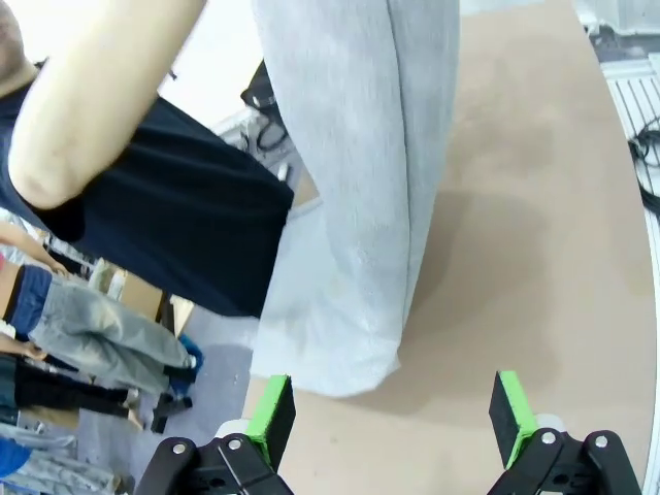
For the spot at pixel 72,304 and the spot at pixel 166,377, whose distance to the camera is larger?
=> spot at pixel 166,377
Pick the nearer of the spot at pixel 611,323 and the spot at pixel 494,24.
=> spot at pixel 611,323
Between the spot at pixel 568,126 and the spot at pixel 504,188, what's the distance? (Unit: mm)
=> 145
What is the depth value of the spot at pixel 504,188? (Unit: mm)
=> 472
Find the real distance, not the image one, between the spot at pixel 315,397 and the spot at pixel 494,24. (Unit: mm)
=> 762
